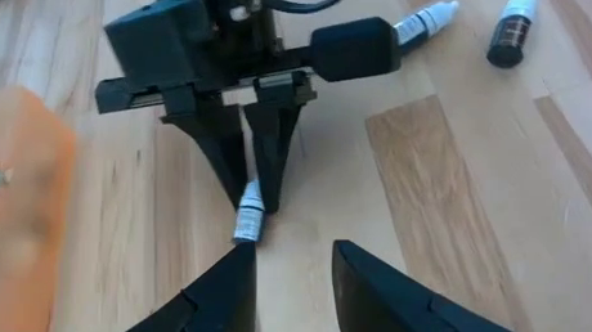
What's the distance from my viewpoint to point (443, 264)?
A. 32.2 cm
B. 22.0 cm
B
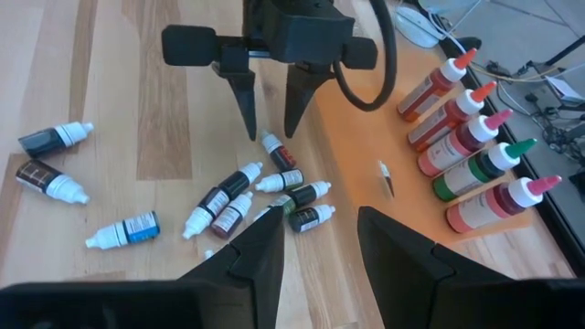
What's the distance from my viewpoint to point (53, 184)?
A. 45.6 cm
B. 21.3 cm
B
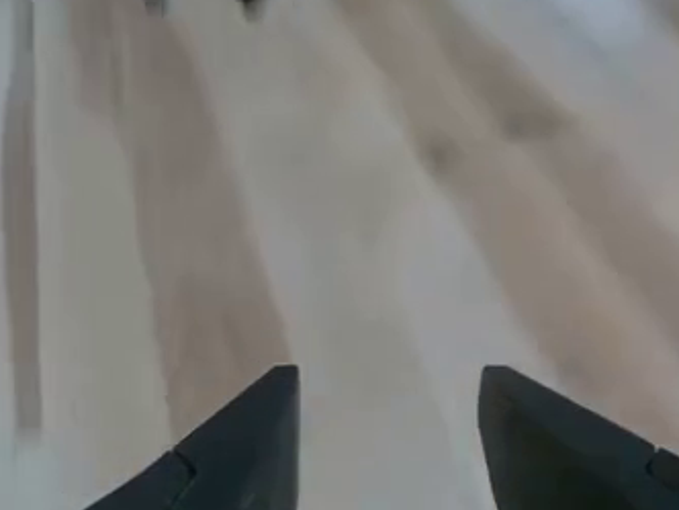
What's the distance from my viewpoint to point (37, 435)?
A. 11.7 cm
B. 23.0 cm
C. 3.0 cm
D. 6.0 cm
B
